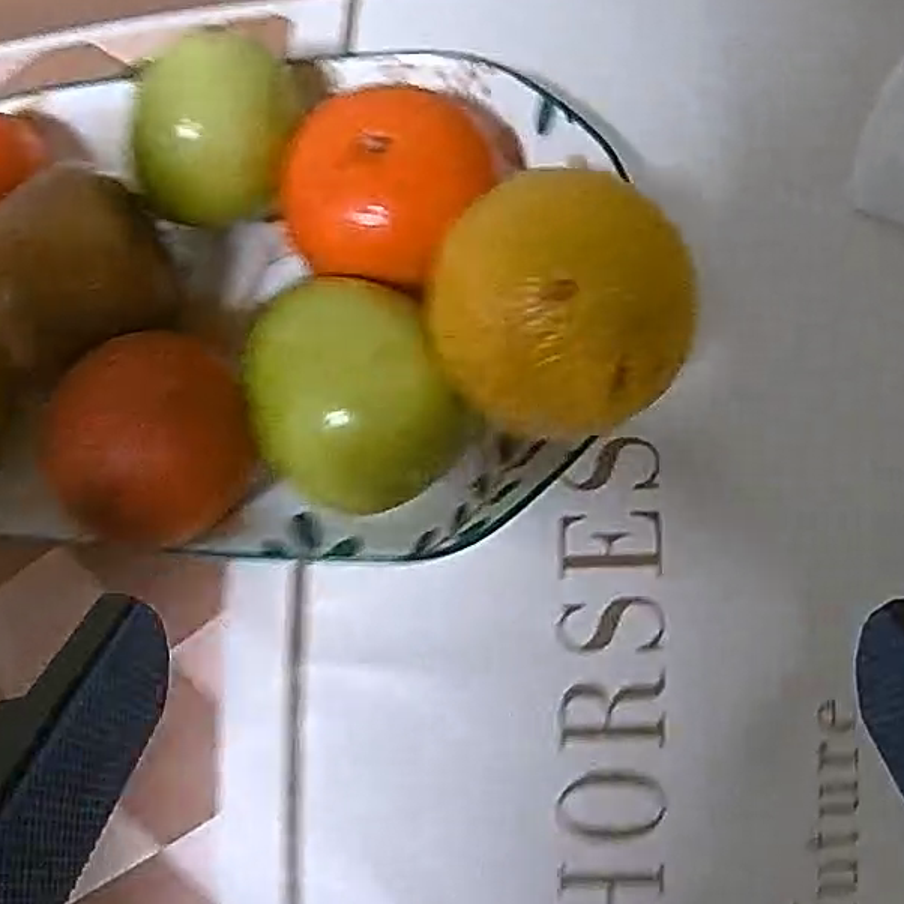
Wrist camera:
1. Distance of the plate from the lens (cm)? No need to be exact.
29cm
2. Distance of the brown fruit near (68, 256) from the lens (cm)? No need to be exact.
23cm
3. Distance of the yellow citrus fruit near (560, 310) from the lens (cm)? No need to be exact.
19cm
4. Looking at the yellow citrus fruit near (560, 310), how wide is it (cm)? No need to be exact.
6cm
